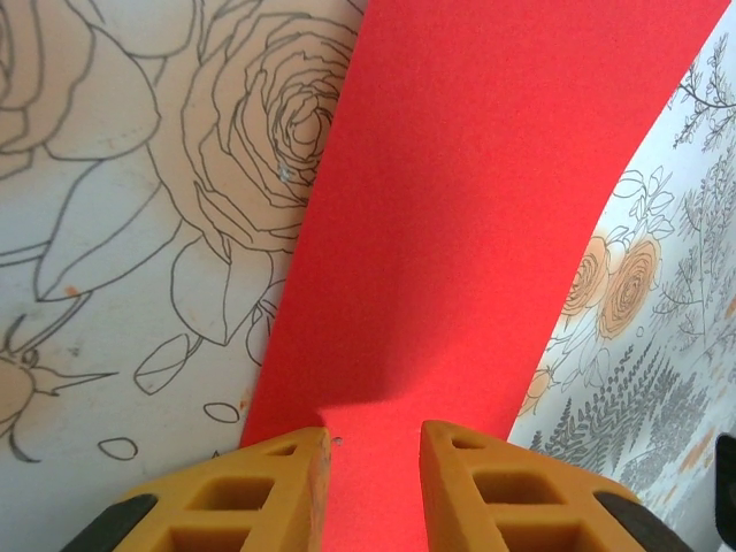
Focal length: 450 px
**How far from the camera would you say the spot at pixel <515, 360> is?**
~129 mm

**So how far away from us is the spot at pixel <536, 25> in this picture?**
~86 mm

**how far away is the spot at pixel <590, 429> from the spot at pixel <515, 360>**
~98 mm

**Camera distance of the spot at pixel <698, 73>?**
~136 mm

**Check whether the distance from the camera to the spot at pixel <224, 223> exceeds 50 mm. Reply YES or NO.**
YES

